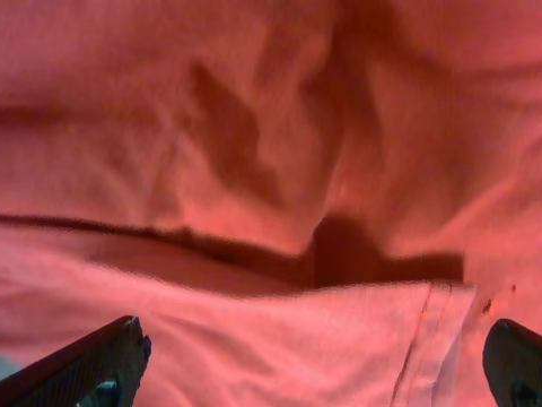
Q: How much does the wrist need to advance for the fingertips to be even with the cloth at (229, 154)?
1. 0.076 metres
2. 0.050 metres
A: 2.
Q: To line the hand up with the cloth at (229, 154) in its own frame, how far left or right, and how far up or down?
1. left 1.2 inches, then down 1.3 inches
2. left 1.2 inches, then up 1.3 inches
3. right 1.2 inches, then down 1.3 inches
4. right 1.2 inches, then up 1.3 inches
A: 2.
